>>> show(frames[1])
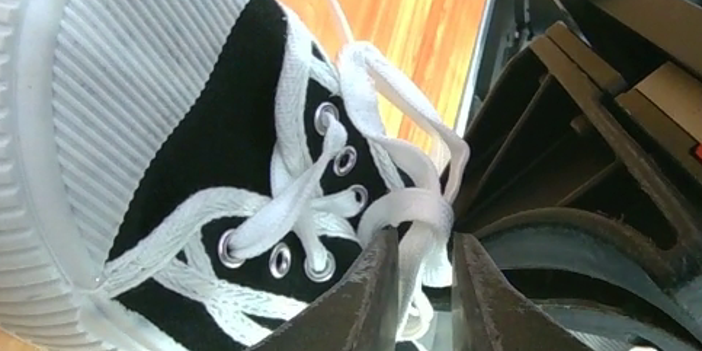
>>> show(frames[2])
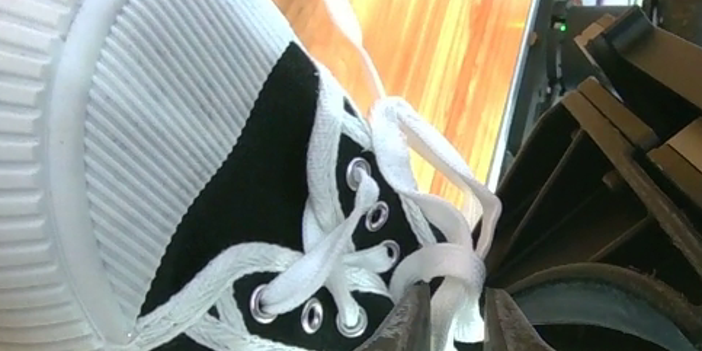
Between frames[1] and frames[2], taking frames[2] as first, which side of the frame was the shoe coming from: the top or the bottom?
the bottom
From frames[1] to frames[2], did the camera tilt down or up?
up
